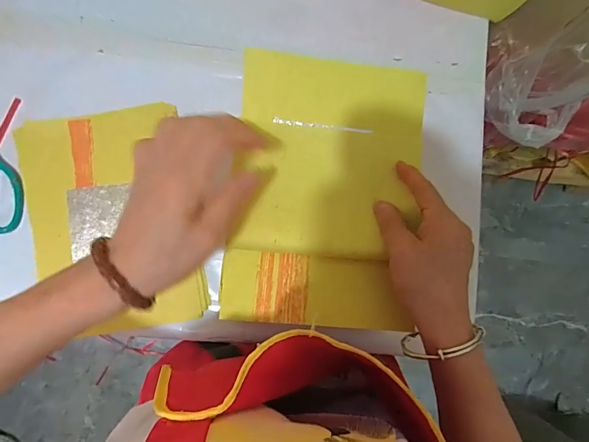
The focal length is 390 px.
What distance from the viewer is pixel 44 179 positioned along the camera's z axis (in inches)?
16.92

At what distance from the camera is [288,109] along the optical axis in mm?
344

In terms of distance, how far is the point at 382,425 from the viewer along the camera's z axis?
214 millimetres

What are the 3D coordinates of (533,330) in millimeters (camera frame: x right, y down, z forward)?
(844, 387, 1349)

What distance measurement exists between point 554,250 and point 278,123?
139.4 centimetres

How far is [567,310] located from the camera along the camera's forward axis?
133.1 centimetres

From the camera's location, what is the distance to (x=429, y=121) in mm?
457

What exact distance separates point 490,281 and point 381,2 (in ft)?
3.867

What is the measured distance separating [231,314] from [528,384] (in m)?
1.458

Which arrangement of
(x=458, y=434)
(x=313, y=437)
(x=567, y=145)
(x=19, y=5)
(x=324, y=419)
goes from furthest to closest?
(x=567, y=145)
(x=19, y=5)
(x=458, y=434)
(x=324, y=419)
(x=313, y=437)

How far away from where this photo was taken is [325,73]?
0.348m

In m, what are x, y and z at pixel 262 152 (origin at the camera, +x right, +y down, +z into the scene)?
(-0.025, -0.056, 0.324)

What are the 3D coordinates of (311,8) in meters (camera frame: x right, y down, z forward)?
(0.021, -0.267, 0.494)

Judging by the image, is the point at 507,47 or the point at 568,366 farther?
the point at 568,366

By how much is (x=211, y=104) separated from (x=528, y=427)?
1.317 metres

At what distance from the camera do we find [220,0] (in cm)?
49.0

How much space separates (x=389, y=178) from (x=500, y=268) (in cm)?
123.8

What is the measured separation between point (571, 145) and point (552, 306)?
2.932 ft

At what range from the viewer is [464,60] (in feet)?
1.523

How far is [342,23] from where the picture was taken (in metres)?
0.495

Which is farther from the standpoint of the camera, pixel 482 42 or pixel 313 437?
pixel 482 42

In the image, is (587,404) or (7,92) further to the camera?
(587,404)

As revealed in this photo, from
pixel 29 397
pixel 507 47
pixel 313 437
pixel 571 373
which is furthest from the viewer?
pixel 571 373
